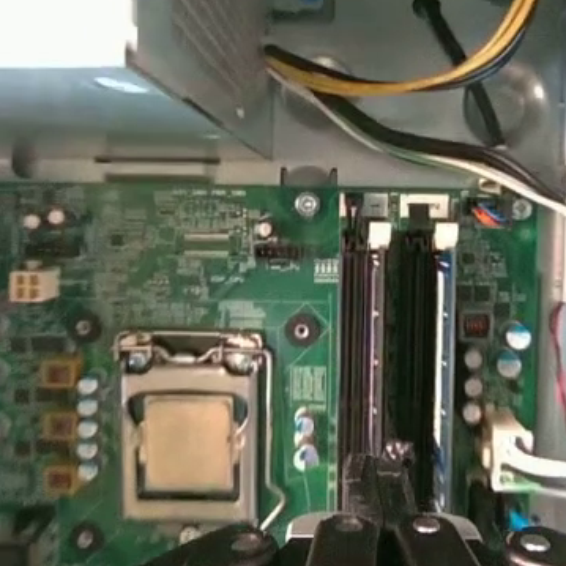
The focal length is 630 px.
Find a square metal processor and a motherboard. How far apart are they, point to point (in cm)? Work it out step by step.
Square metal processor: pixel (186, 442), depth ≈ 21.2 cm
Motherboard: pixel (92, 374), depth ≈ 21.4 cm
Difference in the image plane ≈ 4.0 cm
Depth difference = 21.4 - 21.2 = 0.2 cm
Straight-line distance = √(difference in the image plane² + depth difference²) = √(4.0² + 0.2²) = 4.0 cm
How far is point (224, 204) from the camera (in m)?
0.21
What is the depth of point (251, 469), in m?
0.21
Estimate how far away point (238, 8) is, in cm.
14.8
